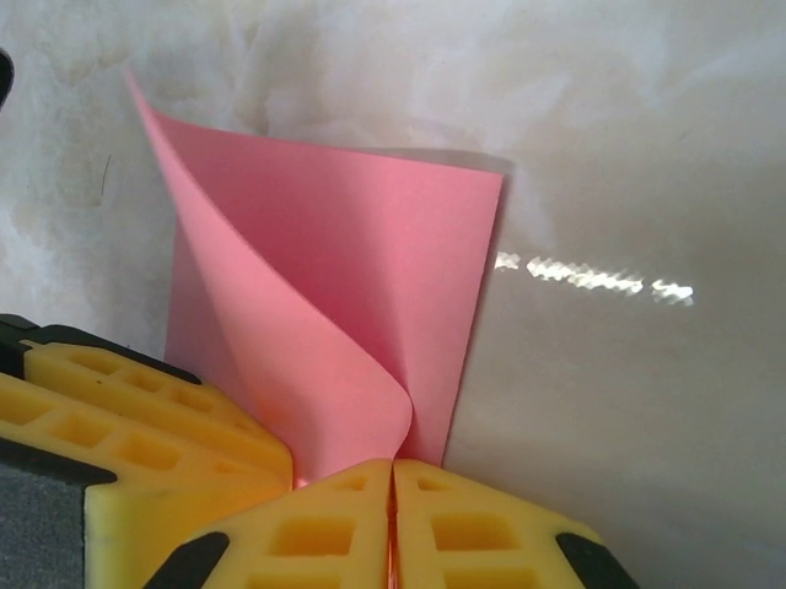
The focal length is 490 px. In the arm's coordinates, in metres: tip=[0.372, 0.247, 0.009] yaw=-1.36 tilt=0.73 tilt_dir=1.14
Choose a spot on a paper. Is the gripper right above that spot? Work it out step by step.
Paper: at (328, 270)
Where the gripper would land: (399, 480)
Error right in the picture ≈ -0.014 m
Error up in the picture ≈ 0.041 m
Picture right, in the arm's axes = (cos(yaw), sin(yaw)) = (cos(-1.36), sin(-1.36)) = (0.209, -0.978)
Picture up, in the arm's axes = (-sin(yaw), cos(yaw)) = (0.978, 0.209)
Move = error right × picture right + error up × picture up = -0.014 × (0.209, -0.978) + 0.041 × (0.978, 0.209) = (0.037, 0.022) m
New position = tip + move = (0.372, 0.247) + (0.037, 0.022) = (0.409, 0.269) m
Length of the move = √(0.037² + 0.022²) = 0.043 m
Lined up (within 0.02 m)? 0.043 ≥ 0.02, so no
